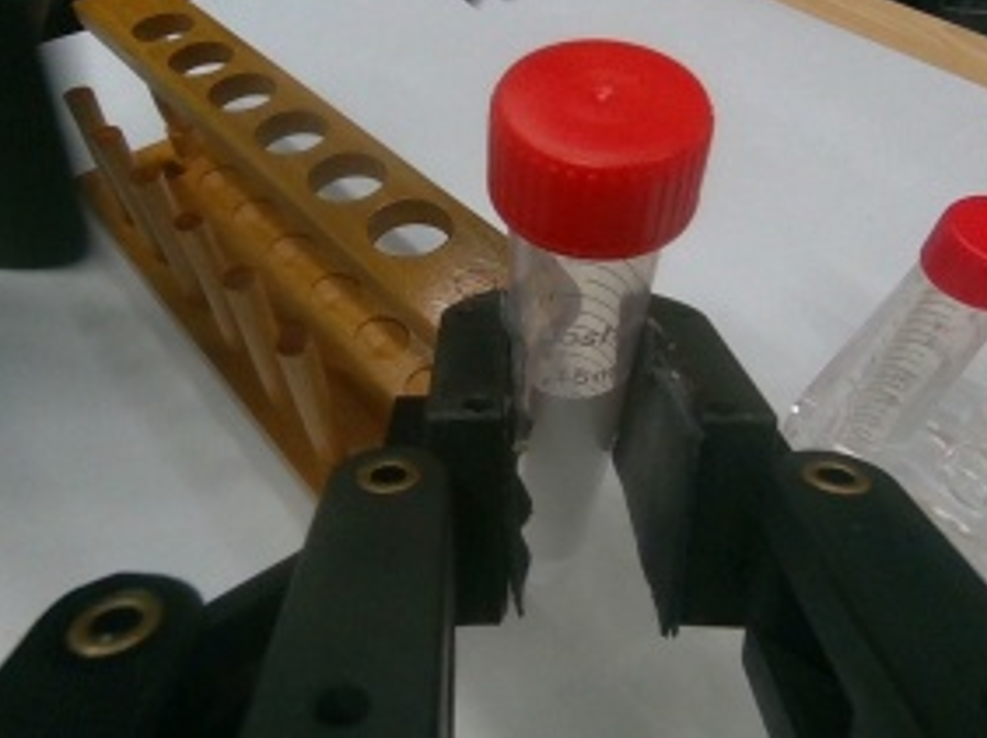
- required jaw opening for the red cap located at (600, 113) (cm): 1.6
